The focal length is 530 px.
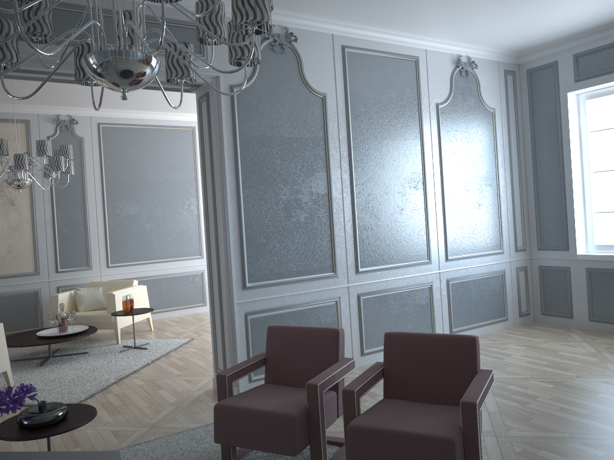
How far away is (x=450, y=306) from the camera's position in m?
4.83

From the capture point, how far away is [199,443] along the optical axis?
2.93 m

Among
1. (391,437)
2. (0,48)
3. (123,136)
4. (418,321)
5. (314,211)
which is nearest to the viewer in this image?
(0,48)

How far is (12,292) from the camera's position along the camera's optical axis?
6.14 metres

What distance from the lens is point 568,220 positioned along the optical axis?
5.13m

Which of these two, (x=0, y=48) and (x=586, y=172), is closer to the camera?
(x=0, y=48)

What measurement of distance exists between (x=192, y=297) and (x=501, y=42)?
494 cm

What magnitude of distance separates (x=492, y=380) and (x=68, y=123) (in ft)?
19.3

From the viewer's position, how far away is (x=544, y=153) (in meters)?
5.30

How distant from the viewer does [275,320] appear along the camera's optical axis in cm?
386

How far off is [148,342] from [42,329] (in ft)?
3.58

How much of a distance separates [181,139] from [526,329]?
4916 mm

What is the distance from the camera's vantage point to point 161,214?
23.3 feet

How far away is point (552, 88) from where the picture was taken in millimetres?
5193

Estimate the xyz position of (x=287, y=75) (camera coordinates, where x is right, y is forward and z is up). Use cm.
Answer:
(-15, 398, 109)

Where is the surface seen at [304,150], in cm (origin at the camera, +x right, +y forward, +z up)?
(-2, 404, 54)

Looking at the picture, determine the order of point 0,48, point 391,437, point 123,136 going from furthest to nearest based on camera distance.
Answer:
point 123,136 → point 391,437 → point 0,48

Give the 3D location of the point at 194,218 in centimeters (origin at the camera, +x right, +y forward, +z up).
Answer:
(-156, 736, 3)

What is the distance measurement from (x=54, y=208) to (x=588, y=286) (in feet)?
19.4

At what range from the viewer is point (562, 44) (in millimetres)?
5060

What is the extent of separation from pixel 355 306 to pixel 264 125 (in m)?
1.60

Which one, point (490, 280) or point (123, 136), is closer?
point (490, 280)

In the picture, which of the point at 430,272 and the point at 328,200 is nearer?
the point at 328,200
